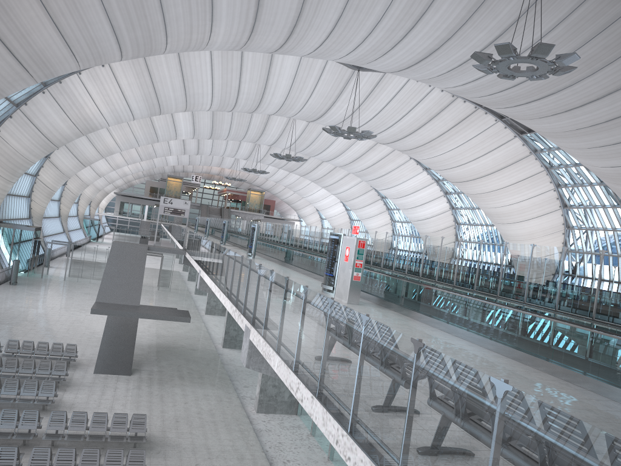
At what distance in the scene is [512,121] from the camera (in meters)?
42.5

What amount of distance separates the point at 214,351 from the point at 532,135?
3070cm

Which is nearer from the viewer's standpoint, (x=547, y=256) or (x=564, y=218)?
(x=547, y=256)

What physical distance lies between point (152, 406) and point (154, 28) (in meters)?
16.0

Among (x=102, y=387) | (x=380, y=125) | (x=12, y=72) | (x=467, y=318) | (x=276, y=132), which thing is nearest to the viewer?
(x=467, y=318)

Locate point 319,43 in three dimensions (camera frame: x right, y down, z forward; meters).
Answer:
(0.46, -9.81, 27.85)

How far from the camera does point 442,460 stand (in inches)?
131

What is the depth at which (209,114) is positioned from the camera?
57.0m

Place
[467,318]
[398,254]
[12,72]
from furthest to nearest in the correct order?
[12,72] → [398,254] → [467,318]

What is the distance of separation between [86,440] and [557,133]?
32.3 meters

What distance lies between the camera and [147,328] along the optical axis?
102 feet

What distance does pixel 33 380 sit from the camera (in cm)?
1707

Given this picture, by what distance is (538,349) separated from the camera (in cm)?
925

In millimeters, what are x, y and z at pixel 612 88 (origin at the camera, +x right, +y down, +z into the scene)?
(15967, -7639, 28405)

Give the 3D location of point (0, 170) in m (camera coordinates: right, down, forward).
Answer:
(-22.21, -4.49, 38.51)

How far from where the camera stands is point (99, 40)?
76.9 feet

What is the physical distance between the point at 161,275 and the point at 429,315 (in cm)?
3789

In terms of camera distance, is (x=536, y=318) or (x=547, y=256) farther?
(x=547, y=256)

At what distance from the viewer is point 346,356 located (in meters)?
5.04

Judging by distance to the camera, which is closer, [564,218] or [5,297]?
[5,297]

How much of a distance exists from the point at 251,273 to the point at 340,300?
5519mm

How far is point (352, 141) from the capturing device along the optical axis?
6144 cm

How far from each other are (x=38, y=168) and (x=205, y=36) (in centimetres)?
3602
